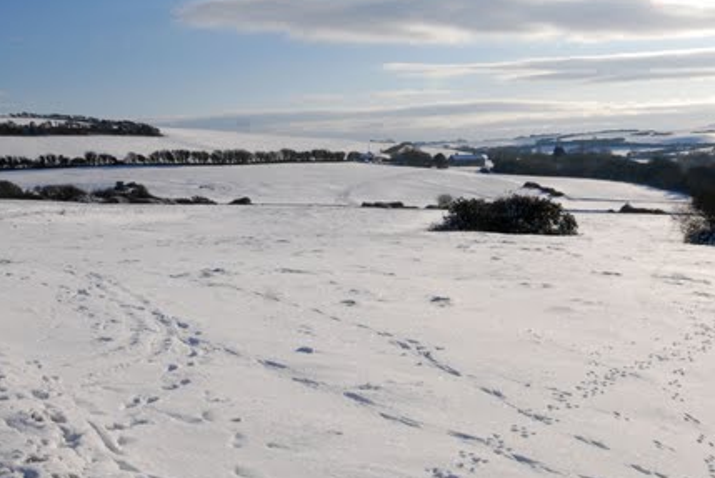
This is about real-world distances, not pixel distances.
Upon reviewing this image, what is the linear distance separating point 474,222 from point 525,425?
807 inches

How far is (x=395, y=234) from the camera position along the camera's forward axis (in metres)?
22.3

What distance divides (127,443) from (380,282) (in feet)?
25.7

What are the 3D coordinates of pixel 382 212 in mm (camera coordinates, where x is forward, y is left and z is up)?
(30937, -892, 1154)

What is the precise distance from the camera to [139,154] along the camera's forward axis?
54347 millimetres

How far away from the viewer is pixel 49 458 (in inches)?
213

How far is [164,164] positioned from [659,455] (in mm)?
47555

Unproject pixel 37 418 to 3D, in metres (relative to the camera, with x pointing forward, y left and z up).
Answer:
(6.15, 2.43, -1.32)

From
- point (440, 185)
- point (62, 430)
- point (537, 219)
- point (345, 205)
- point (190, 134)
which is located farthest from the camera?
point (190, 134)

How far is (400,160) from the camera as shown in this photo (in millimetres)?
65936

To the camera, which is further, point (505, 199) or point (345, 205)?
point (345, 205)

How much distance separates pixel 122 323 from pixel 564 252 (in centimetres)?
1141

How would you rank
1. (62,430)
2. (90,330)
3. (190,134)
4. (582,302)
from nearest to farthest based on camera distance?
(62,430), (90,330), (582,302), (190,134)

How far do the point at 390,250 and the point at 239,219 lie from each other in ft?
31.0

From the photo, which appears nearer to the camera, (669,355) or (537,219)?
(669,355)

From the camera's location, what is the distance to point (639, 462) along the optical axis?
20.1ft

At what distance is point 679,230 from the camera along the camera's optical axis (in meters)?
28.3

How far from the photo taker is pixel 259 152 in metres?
61.5

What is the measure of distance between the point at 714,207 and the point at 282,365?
2340cm

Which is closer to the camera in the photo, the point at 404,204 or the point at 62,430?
the point at 62,430

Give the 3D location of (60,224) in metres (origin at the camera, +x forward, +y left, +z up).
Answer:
(22.45, 8.48, 0.49)

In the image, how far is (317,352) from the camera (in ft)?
28.7

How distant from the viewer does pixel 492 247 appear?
18823 mm
